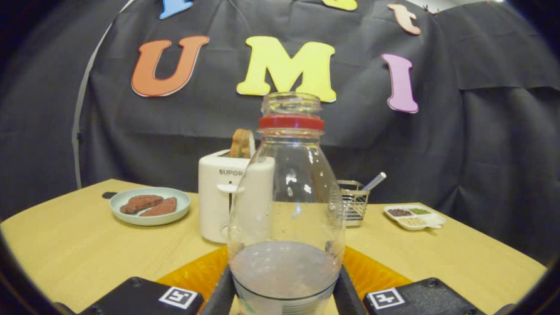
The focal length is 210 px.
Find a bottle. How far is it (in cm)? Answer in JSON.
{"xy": [285, 216], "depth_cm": 8.0}
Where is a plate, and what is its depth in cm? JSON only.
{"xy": [433, 220], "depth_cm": 42.0}
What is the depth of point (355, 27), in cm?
65.6
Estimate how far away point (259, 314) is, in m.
0.08
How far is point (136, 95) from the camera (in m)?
0.59
